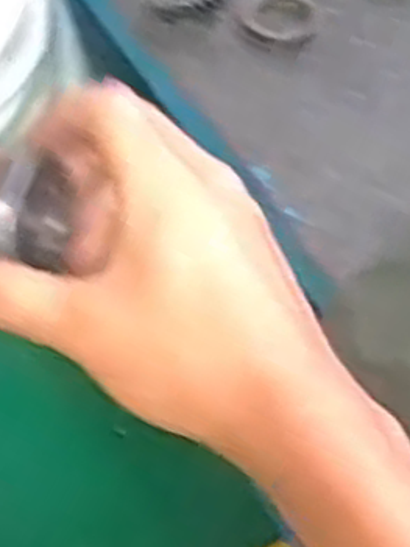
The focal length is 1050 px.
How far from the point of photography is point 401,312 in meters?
0.584

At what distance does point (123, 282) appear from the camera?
0.341 meters

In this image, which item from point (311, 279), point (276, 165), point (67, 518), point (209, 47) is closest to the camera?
point (311, 279)

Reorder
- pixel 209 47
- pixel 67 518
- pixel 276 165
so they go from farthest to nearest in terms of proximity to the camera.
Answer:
pixel 67 518, pixel 209 47, pixel 276 165

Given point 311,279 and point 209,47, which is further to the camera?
point 209,47

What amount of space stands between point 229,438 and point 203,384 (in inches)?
0.74

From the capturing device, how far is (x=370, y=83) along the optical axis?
72.6 centimetres

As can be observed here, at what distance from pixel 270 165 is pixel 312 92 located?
77 millimetres

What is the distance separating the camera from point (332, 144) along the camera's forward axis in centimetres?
68.9

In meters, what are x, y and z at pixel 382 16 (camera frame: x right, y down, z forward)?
(0.133, -0.193, 0.772)

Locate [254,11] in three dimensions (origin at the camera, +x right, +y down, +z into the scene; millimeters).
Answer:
(37, -195, 775)

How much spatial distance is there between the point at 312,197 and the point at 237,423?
35.0 centimetres

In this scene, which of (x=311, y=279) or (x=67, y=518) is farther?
(x=67, y=518)

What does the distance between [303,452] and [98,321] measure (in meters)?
0.079

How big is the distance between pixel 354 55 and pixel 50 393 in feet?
2.384

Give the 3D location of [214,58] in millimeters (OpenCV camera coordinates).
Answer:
(7, -156, 757)

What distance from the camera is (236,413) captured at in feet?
1.074

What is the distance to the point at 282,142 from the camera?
0.696 meters

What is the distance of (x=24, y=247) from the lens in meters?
0.395

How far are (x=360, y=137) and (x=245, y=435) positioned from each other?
1.320ft

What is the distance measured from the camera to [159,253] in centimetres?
33.7

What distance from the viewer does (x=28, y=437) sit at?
1333mm
